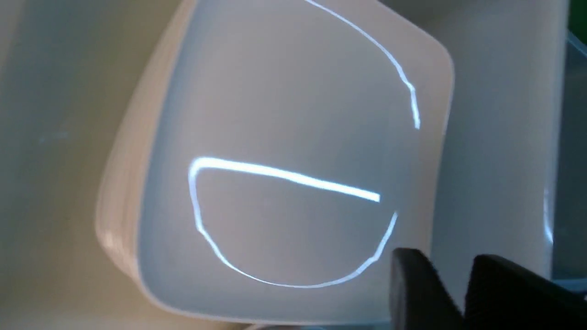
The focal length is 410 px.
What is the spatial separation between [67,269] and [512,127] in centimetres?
32.9

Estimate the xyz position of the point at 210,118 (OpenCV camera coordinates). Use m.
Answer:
(-0.050, -0.031, 0.245)

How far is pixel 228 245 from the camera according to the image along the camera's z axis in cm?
23.5

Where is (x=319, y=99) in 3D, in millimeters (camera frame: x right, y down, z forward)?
(17, -49, 283)

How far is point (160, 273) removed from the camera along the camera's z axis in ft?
0.68

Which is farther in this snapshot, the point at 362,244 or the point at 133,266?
the point at 362,244

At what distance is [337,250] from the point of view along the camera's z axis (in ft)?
0.90

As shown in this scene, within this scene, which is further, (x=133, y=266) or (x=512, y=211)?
(x=512, y=211)

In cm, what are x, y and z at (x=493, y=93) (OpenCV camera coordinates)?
(16.5, -6.4, 34.7)

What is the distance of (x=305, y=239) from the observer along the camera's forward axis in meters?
0.26

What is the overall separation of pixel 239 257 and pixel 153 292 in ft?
0.17

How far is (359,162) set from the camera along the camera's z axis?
29.1 centimetres

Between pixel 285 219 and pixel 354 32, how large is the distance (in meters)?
0.15

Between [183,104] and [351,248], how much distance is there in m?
0.14

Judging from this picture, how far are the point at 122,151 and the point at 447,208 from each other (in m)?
0.26

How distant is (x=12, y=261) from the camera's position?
0.740ft

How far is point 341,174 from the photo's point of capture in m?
0.28

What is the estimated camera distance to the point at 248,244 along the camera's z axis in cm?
24.2

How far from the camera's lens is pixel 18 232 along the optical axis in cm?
22.8

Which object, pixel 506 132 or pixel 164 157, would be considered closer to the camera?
pixel 164 157

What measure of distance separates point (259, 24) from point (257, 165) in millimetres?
90
